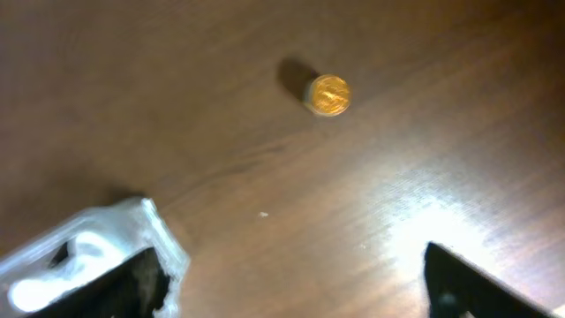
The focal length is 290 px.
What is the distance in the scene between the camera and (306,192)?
35.5 cm

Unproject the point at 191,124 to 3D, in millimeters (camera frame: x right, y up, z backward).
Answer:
(-105, 40, -339)

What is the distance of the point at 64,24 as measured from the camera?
32.0 cm

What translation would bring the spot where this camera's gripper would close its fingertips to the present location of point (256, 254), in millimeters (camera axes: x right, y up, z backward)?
(-30, -88, -269)

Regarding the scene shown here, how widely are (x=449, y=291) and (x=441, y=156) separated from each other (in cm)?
32.2

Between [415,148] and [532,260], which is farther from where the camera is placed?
[532,260]

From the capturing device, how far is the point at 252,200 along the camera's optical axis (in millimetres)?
354

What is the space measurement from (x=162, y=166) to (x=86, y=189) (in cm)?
9.7

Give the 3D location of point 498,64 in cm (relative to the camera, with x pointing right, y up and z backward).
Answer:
(26.5, 11.4, -34.5)

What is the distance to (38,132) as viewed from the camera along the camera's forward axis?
33.3 centimetres

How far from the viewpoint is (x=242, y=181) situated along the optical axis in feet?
1.15

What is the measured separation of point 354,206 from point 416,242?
0.10 meters

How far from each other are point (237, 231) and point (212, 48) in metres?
0.22

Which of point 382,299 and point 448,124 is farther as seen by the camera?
point 382,299

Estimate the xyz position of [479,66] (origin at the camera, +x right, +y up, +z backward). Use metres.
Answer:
(0.242, 0.111, -0.344)

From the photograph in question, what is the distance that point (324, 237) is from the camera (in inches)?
14.33

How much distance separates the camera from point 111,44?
12.76 inches

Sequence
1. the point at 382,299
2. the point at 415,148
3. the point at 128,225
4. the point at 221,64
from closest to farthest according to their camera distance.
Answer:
the point at 128,225, the point at 221,64, the point at 415,148, the point at 382,299

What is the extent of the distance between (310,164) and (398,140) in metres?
0.11

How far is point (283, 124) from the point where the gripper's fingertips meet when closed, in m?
0.26

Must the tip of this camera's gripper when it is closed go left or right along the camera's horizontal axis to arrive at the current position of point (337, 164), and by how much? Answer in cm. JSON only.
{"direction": "right", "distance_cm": 7.1}

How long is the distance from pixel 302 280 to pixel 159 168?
229mm

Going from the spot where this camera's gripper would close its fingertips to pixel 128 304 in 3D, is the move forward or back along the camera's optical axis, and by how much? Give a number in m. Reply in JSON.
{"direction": "back", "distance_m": 0.019}

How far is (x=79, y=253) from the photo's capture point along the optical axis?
239mm

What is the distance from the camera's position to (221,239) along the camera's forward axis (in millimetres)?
359

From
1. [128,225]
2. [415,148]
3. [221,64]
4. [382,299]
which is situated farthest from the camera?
[382,299]

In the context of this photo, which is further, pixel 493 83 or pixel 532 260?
pixel 532 260
